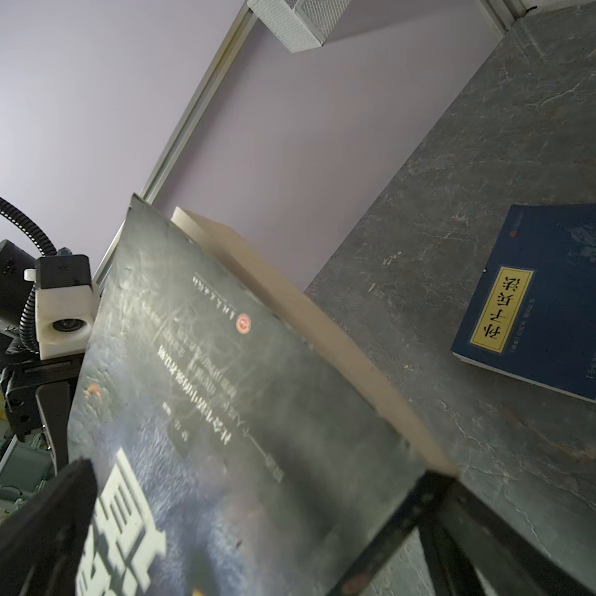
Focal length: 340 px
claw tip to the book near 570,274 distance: 15.7 inches
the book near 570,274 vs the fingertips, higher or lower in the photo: higher
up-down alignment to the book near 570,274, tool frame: down 2.0 inches
